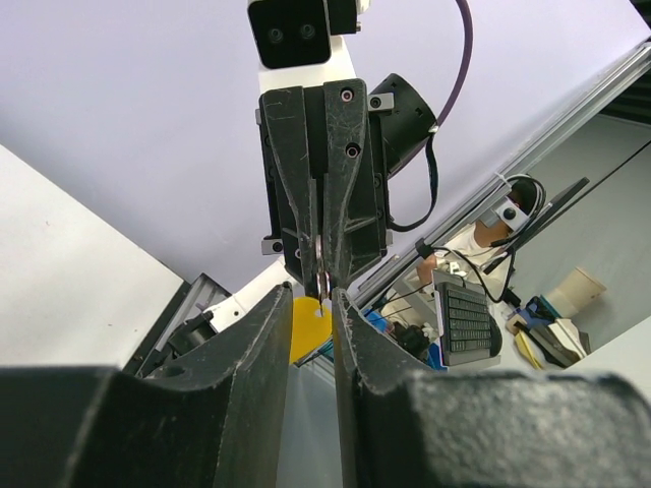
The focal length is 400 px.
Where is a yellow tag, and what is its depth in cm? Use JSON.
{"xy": [310, 329], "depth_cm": 15.5}
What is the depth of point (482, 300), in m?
0.907
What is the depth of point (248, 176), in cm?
80.1
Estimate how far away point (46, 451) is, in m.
0.030
